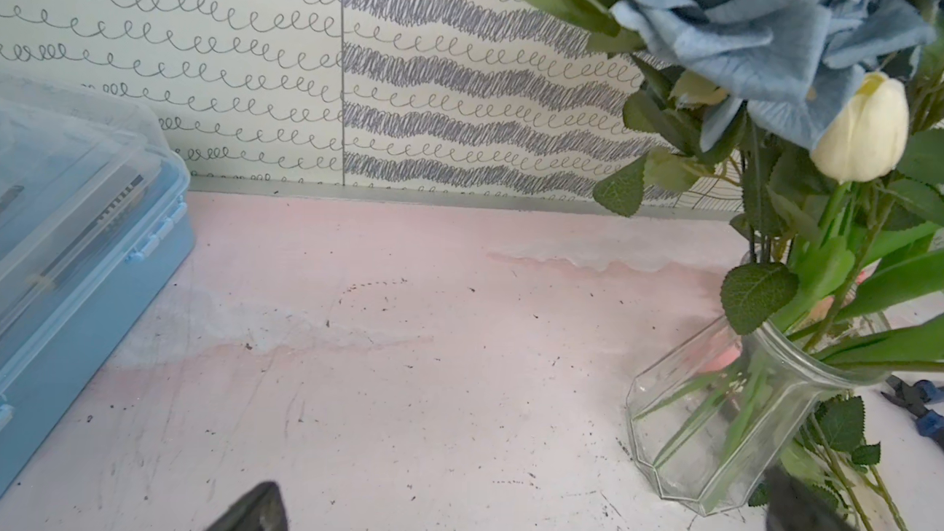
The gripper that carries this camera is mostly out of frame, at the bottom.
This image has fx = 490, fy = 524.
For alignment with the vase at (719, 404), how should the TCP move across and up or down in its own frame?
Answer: 12.8cm to the right, 15.6cm down
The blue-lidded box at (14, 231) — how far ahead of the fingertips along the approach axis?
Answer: About 19.7cm
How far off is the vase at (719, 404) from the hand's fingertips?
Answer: About 27.1cm
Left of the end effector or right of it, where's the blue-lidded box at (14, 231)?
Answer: Left
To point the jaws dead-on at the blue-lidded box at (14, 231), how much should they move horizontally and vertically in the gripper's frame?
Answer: 30.5cm to the left, 4.4cm down
